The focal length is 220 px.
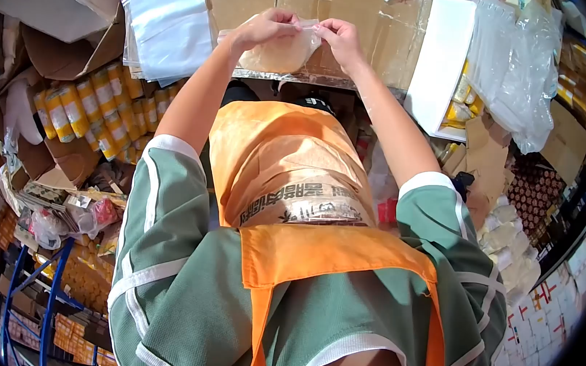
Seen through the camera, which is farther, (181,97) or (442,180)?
(442,180)

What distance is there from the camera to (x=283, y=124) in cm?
50.6

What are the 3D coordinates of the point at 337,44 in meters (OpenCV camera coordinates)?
(0.084, -0.243, 0.336)

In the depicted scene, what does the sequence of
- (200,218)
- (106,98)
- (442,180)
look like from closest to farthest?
(200,218), (442,180), (106,98)

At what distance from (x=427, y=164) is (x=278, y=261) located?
0.29 meters

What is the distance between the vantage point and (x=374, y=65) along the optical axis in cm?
60.4

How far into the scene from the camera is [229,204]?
17.11 inches

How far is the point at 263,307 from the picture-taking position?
160 millimetres

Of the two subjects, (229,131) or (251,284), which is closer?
(251,284)

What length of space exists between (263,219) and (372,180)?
0.70 m

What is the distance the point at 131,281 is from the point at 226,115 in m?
0.49

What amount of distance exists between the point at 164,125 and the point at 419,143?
40.5cm

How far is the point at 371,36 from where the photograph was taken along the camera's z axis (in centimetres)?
53.6

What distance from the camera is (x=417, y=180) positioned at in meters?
0.33

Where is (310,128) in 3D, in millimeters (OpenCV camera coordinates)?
(43, -129, 521)

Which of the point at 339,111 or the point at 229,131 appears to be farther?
the point at 339,111

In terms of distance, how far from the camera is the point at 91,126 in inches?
26.64

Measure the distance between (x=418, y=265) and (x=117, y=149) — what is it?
1.26m

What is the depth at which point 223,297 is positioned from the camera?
162mm

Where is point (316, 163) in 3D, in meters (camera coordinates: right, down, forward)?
(0.048, -0.040, 0.453)

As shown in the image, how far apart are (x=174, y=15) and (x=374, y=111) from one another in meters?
0.56

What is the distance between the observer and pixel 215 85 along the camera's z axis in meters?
0.30

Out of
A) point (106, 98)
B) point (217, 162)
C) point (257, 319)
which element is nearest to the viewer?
point (257, 319)
